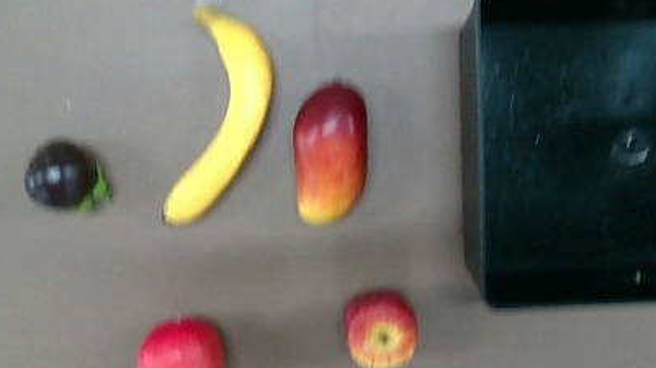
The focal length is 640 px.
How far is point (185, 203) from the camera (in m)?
0.556
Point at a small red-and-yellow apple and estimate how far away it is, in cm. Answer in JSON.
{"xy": [381, 319], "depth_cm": 54.0}
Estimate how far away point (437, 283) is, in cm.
59.6
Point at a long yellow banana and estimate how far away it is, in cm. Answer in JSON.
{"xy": [203, 184], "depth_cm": 54.9}
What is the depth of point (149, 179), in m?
0.585
